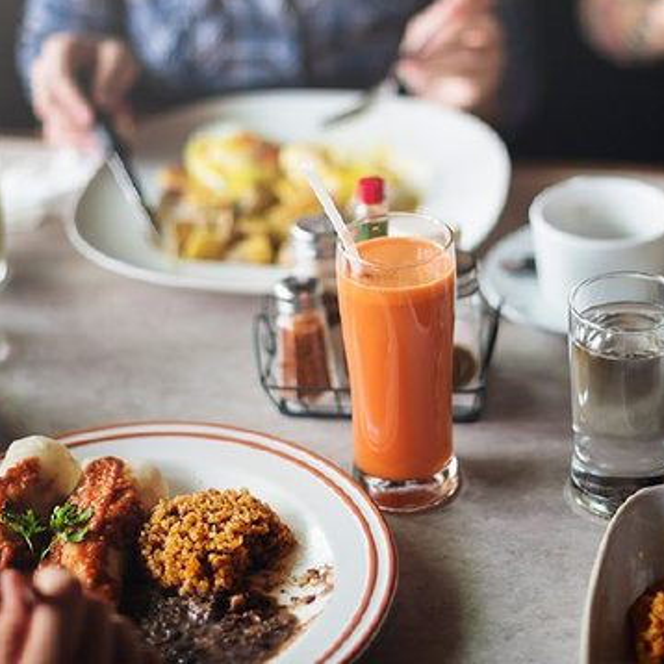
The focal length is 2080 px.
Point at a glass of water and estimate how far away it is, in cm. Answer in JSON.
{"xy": [625, 386], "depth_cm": 105.1}
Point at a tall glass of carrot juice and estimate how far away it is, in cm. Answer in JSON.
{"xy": [401, 358], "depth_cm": 105.8}
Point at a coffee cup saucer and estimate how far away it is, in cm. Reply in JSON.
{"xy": [533, 308], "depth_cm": 120.6}
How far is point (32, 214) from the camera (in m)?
1.37
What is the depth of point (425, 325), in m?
1.05
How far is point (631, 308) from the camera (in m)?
1.09
